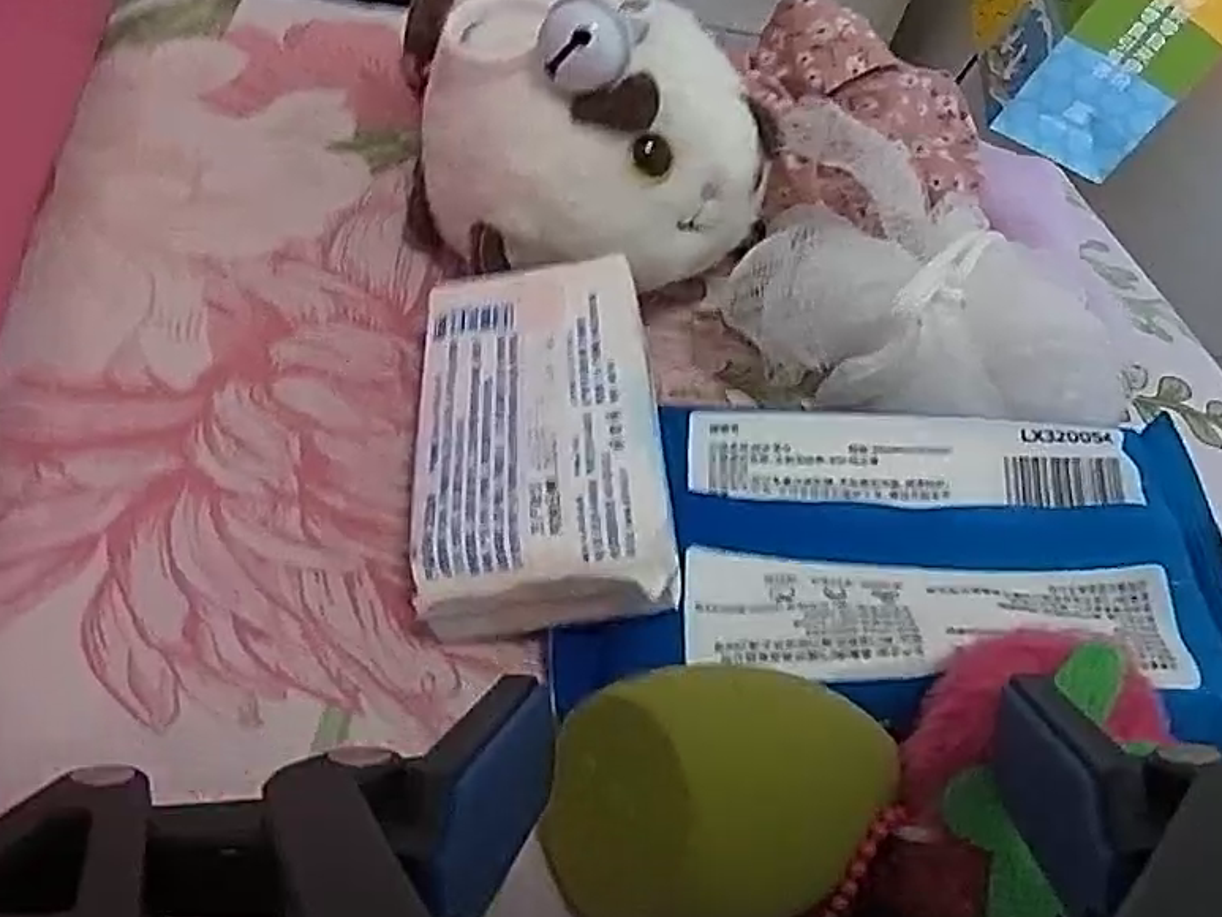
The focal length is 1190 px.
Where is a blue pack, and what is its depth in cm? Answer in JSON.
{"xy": [942, 558], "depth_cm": 21.3}
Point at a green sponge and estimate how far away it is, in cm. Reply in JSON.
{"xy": [721, 803], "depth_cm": 14.6}
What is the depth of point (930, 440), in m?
0.23
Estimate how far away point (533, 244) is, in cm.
24.1
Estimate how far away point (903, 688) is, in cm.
19.1
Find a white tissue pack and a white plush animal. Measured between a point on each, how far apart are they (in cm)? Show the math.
White tissue pack: pixel (539, 448), depth ≈ 19.3 cm
White plush animal: pixel (579, 147), depth ≈ 23.3 cm
Difference in the image plane ≈ 6.0 cm
Depth difference = 23.3 - 19.3 = 4.0 cm
Distance = √(difference in the image plane² + depth difference²) = √(6.0² + 4.0²) = 7.2 cm
